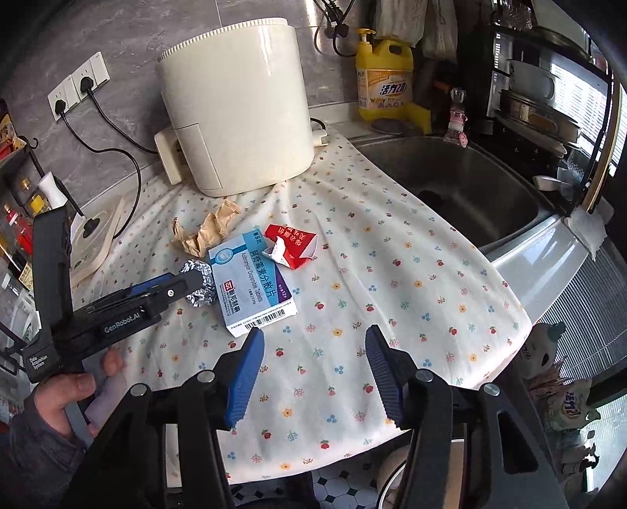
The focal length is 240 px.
from the camera's view, the yellow detergent bottle is, relative to the box at pixel (251, 282), on the right.
In order to be centred horizontally, the steel sink at pixel (451, 184) would have to be shifted to the left.
Taking the steel sink at pixel (451, 184) as reference, the cream air fryer appears on the left side in the photo.
